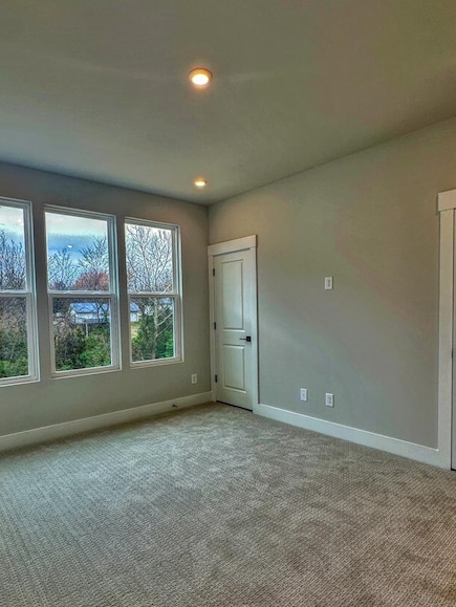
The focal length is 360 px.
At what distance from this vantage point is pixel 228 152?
11.0 ft

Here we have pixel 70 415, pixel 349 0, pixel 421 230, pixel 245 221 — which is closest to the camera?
pixel 349 0

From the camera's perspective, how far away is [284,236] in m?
4.04

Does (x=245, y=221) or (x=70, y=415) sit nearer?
(x=70, y=415)

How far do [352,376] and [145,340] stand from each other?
95.0 inches

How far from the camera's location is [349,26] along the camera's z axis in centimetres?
193

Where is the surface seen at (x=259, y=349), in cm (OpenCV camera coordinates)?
(37, 57, 429)

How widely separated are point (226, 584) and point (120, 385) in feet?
9.12

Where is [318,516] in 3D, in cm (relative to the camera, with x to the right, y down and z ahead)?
(55, 132, 216)

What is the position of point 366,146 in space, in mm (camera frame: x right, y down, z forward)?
(1207, -1364, 3305)

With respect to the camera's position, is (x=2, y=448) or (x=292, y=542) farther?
(x=2, y=448)

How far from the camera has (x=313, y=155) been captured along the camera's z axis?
349 centimetres

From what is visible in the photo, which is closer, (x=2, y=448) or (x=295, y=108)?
(x=295, y=108)

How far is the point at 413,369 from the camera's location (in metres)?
3.02

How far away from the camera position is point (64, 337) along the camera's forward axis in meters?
3.73

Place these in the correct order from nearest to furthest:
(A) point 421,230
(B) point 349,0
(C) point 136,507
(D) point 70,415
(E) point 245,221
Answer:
(B) point 349,0 < (C) point 136,507 < (A) point 421,230 < (D) point 70,415 < (E) point 245,221

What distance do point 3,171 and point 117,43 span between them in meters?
2.10

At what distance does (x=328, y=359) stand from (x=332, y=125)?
81.6 inches

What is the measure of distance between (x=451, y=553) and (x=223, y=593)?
1.21m

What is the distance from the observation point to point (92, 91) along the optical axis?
236 cm

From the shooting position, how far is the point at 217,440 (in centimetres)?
345

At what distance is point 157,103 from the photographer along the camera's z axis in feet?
8.24

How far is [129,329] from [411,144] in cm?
330
